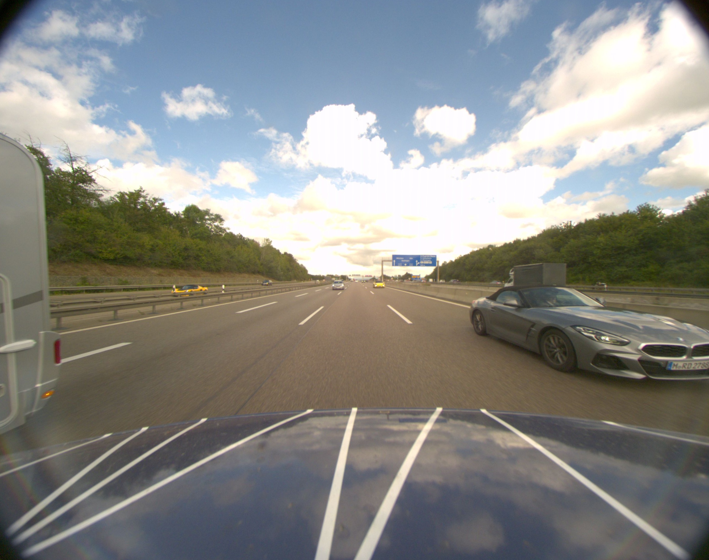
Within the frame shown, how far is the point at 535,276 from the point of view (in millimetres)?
27150

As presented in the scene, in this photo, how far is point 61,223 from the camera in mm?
2433

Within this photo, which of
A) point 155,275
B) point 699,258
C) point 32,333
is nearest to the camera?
point 32,333

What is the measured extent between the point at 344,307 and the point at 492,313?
31.1 feet

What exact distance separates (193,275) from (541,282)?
166ft

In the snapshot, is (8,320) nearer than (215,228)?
Yes

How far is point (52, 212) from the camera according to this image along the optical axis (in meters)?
2.30

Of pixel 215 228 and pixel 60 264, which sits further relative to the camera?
pixel 215 228

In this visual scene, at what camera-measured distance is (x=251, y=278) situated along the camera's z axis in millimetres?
66094

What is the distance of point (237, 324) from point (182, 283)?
3801 cm

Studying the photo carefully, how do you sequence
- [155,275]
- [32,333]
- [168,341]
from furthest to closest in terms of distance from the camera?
[155,275], [168,341], [32,333]

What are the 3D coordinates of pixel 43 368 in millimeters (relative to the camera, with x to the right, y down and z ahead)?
(-2761, 784, 2213)

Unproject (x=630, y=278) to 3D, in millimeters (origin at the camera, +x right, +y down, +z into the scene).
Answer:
(49448, -298, 45001)

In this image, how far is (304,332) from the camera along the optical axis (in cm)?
794

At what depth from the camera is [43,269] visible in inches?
87.4

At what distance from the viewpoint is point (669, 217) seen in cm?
5097

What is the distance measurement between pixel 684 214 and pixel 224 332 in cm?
7314

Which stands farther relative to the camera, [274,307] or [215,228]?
[215,228]

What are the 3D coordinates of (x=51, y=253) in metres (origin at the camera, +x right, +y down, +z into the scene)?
(-2.78, -0.24, 2.30)

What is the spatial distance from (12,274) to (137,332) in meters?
8.19

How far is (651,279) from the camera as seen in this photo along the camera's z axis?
42.7 metres

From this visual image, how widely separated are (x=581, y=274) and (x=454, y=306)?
24.0m

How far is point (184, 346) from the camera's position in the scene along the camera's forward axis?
6473 millimetres
